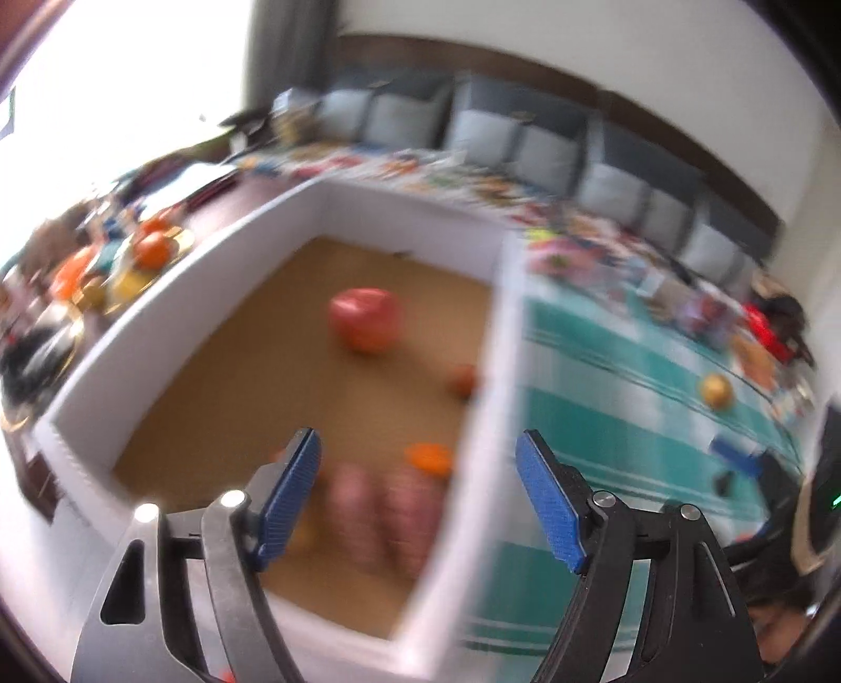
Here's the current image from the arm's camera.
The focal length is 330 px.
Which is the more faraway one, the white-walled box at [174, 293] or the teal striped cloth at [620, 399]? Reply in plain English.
Of the white-walled box at [174, 293] and the teal striped cloth at [620, 399], the one with the larger depth is the teal striped cloth.
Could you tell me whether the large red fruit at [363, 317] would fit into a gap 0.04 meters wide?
No.
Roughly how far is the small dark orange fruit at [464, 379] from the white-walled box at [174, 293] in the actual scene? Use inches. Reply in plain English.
The actual distance between the small dark orange fruit at [464, 379] and the white-walled box at [174, 293] is close to 11 inches.
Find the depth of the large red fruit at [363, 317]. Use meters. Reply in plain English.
From where the picture was taken, the large red fruit at [363, 317] is about 0.30 meters away.
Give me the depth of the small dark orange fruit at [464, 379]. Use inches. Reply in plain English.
The estimated depth of the small dark orange fruit at [464, 379] from the camera is 12 inches.
